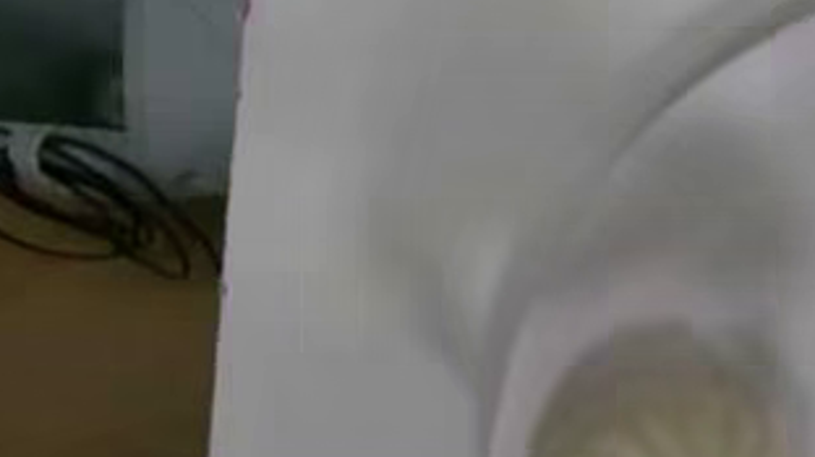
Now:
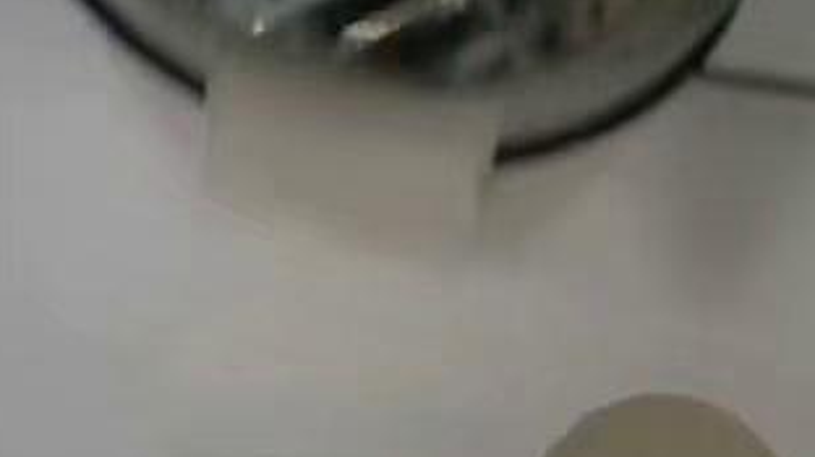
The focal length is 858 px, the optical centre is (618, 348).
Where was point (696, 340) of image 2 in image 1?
out of view
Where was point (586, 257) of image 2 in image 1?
out of view
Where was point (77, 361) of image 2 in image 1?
out of view
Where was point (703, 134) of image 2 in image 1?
out of view
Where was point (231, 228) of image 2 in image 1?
out of view
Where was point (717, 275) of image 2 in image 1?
out of view
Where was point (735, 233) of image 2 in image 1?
out of view
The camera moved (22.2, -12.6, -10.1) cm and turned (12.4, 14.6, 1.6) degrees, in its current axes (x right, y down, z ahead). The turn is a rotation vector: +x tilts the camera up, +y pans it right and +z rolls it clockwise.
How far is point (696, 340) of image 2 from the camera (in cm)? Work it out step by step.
Same point in image 1: out of view, so can't triangulate
Depth ≈ 49.0 cm
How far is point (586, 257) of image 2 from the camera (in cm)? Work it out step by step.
Same point in image 1: out of view, so can't triangulate
Depth ≈ 48.0 cm
